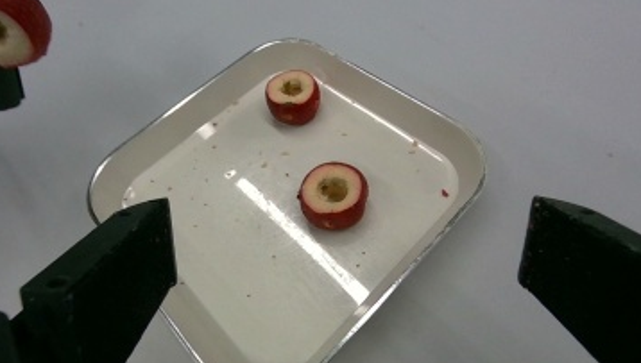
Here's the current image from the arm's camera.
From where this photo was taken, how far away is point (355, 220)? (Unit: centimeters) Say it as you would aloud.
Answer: Seventeen centimetres.
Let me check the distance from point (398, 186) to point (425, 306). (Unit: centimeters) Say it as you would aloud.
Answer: Six centimetres.
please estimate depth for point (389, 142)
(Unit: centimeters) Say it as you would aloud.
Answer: Twenty centimetres.
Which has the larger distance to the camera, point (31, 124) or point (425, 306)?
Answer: Point (31, 124).
